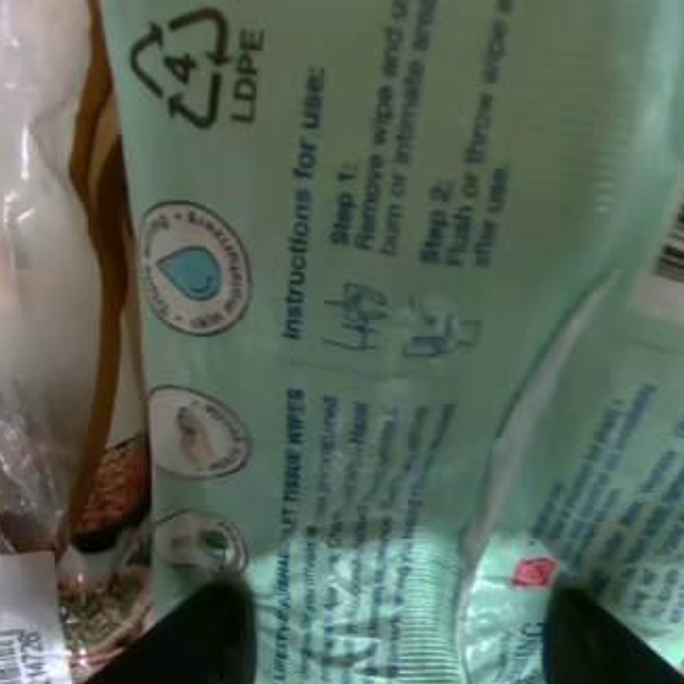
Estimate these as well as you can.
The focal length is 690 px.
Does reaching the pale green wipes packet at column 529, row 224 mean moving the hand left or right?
right
